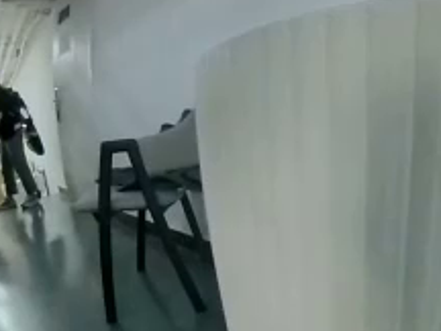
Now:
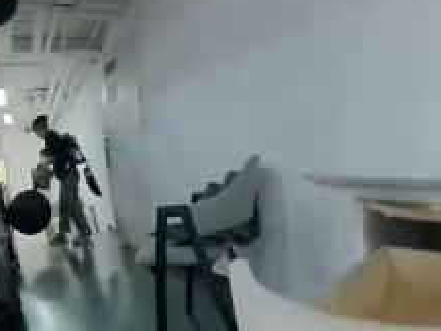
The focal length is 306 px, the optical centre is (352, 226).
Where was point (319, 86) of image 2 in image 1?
[291, 13]
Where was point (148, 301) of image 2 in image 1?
[95, 259]
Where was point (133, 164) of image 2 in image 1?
[84, 117]
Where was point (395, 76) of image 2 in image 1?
[377, 0]
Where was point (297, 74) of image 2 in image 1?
[266, 1]
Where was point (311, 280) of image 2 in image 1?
hidden
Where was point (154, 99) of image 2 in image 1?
[107, 43]
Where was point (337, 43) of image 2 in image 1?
out of view
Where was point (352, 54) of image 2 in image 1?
out of view
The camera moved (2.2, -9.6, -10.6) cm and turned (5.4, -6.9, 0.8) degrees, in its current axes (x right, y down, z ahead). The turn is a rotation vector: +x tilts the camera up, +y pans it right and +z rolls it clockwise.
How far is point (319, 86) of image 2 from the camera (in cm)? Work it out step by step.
In image 1: (291, 13)
Lens distortion: too large to triangulate
Estimated depth ≈ 106.2 cm
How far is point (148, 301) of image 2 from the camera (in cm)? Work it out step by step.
In image 1: (95, 259)
Lens distortion: too large to triangulate
Estimated depth ≈ 154.8 cm
